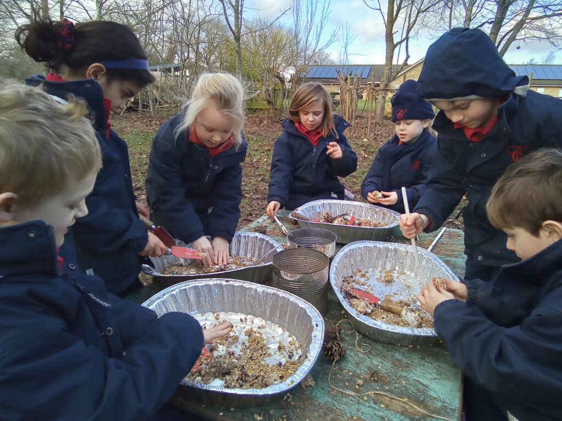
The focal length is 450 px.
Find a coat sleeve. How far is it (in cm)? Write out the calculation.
Position in the image: (172, 187)
Opposite edges: (158, 132), (186, 242)
Size in pixels = sqrt((186 - 158)**2 + (242 - 132)**2) = 114 px
Physical size ~ 35.4 cm
Depth = focal length * physical size / size in pixels = 450 * 35.4 / 114 = 139.7 cm
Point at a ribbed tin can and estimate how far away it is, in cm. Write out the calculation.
Position in the image: (303, 275)
Opposite edges: (279, 251), (327, 310)
Size in pixels = sqrt((327 - 279)**2 + (310 - 251)**2) = 76 px
Physical size ~ 17.4 cm
Depth = focal length * physical size / size in pixels = 450 * 17.4 / 76 = 103.0 cm
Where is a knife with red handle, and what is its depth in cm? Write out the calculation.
Position in the image: (171, 241)
Opposite edges: (139, 217), (204, 258)
Size in pixels = sqrt((204 - 139)**2 + (258 - 217)**2) = 77 px
Physical size ~ 22.4 cm
Depth = focal length * physical size / size in pixels = 450 * 22.4 / 77 = 130.9 cm
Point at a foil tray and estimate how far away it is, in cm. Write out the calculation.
Position in the image: (253, 306)
Opposite edges: (154, 296), (316, 359)
Size in pixels = sqrt((316 - 154)**2 + (359 - 296)**2) = 174 px
Physical size ~ 39.8 cm
Depth = focal length * physical size / size in pixels = 450 * 39.8 / 174 = 102.9 cm
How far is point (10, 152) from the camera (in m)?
0.689
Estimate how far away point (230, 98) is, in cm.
130.0
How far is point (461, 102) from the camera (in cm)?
113.2
